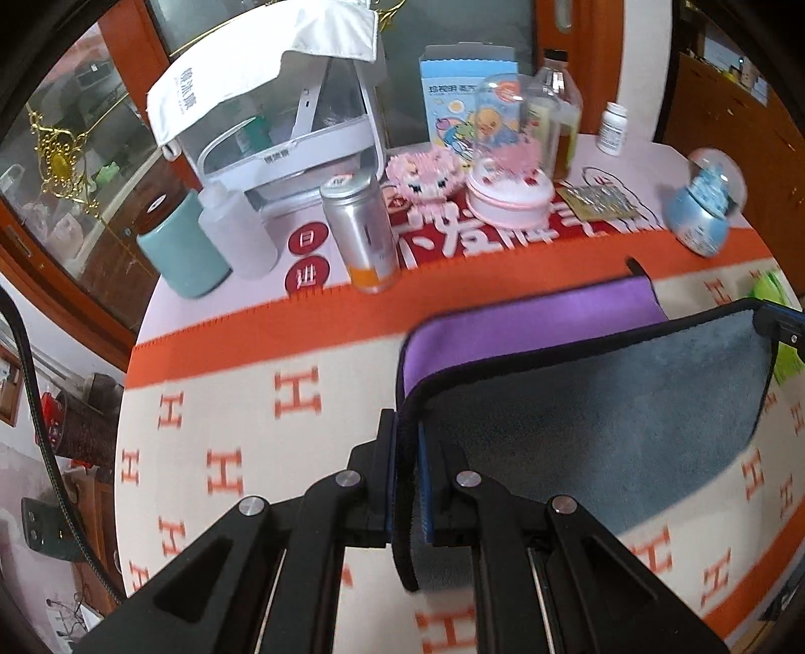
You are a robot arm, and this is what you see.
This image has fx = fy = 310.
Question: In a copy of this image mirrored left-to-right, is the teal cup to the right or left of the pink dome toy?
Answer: Right

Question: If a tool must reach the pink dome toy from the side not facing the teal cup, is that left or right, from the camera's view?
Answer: Right

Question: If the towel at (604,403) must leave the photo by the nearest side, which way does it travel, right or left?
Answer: Right

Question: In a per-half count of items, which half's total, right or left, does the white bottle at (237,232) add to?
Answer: Left

